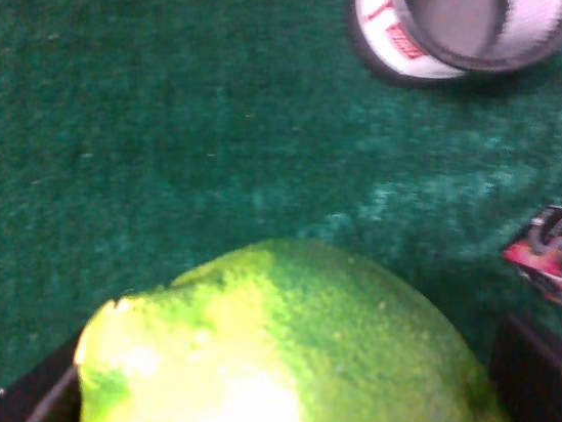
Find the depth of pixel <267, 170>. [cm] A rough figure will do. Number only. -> 35
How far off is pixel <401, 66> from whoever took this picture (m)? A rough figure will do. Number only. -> 0.31
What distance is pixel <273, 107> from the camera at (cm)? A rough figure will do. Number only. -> 34
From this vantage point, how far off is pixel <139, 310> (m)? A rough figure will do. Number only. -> 0.09
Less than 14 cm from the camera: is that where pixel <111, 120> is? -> No.
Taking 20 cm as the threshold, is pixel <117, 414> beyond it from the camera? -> No.
